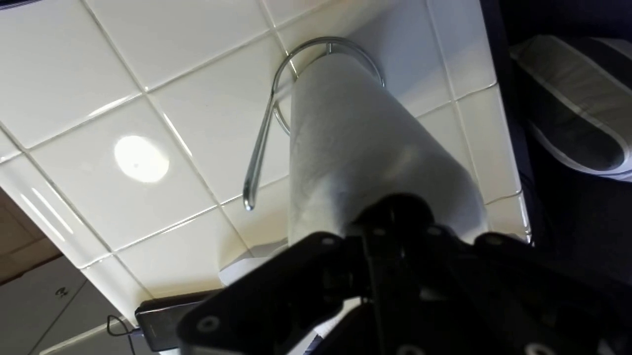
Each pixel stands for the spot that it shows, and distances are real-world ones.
- How far would I have to move to get from the spot at (573, 58) to the spot at (134, 318) in a straight line?
- 90.7 cm
- Quick check: how far is the spot at (577, 119) from the spot at (362, 181)?
- 68.5 cm
- Which object lies further away from the lens, the spot at (577, 119) or the spot at (519, 230)?
- the spot at (577, 119)
